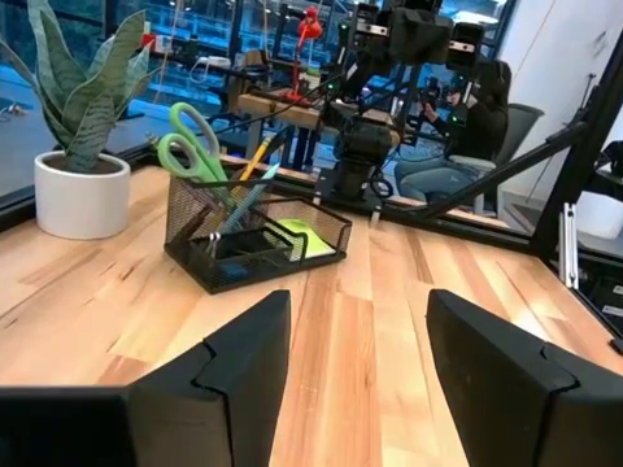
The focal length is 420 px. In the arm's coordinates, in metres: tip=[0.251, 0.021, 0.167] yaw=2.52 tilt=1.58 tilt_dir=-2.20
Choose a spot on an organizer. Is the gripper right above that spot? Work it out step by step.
Organizer: pixel (264, 248)
Where the gripper would land: below the picture
Offset right in the picture ≈ -0.050 m
Offset up in the picture ≈ 0.376 m
Picture right, in the arm's axes = (cos(yaw), sin(yaw)) = (cos(2.52), sin(2.52)) = (-0.813, 0.582)
Picture up, in the arm's axes = (-sin(yaw), cos(yaw)) = (-0.582, -0.813)
Move = offset right × picture right + offset up × picture up = -0.050 × (-0.813, 0.582) + 0.376 × (-0.582, -0.813) = (-0.178, -0.335) m
Target = tip + move = (0.251, 0.021) + (-0.178, -0.335) = (0.073, -0.314) m
Distance to move = √((-0.178)² + (-0.335)²) = 0.379 m
Lined up (within 0.02 m)? 0.379 ≥ 0.02, so no
